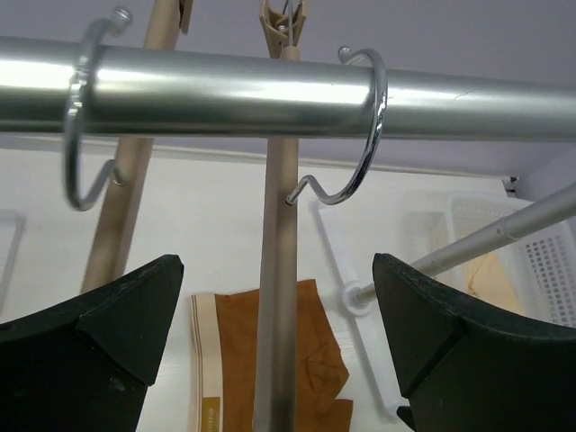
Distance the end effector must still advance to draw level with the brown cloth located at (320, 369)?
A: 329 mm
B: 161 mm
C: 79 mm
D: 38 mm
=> C
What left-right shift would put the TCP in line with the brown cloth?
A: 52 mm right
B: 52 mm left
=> A
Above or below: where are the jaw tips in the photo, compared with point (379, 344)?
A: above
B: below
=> A
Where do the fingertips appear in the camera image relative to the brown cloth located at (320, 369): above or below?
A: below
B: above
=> B
